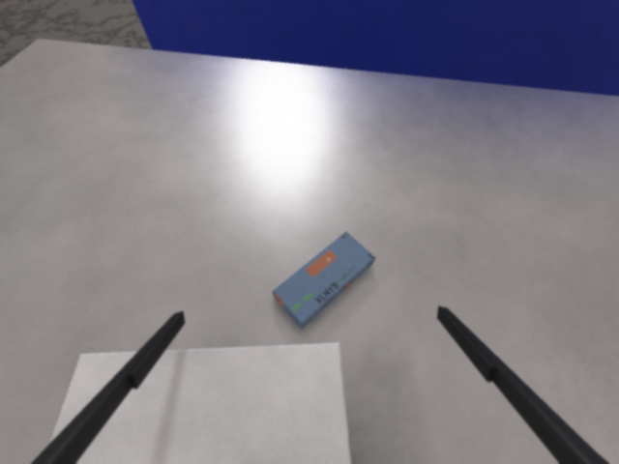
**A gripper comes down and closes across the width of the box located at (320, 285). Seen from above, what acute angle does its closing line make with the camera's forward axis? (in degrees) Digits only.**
42

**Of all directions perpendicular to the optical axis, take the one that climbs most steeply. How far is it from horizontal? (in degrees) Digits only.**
31

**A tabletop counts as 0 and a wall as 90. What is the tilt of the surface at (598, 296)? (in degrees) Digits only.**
0

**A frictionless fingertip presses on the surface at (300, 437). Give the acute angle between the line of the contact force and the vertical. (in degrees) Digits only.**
0

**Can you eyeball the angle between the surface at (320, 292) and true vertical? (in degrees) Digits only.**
90

